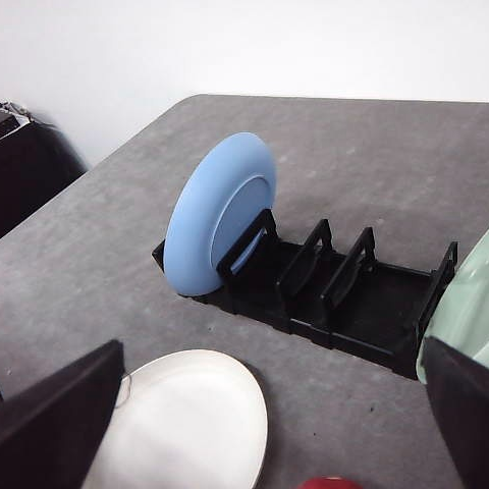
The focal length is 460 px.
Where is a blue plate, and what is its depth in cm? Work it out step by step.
Pixel: (231, 185)
Edges: (170, 285), (263, 142)
Span in pixels = √((263 - 170)² + (285 - 142)²) = 171 px
True span ≈ 18.4 cm
Distance = focal length · true span / span in pixels = 460 · 18.4 / 171 = 49.5 cm
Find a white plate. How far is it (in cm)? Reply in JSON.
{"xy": [188, 425], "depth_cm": 45.8}
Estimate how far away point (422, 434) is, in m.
0.390
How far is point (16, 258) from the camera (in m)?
0.793
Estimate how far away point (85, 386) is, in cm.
9.9
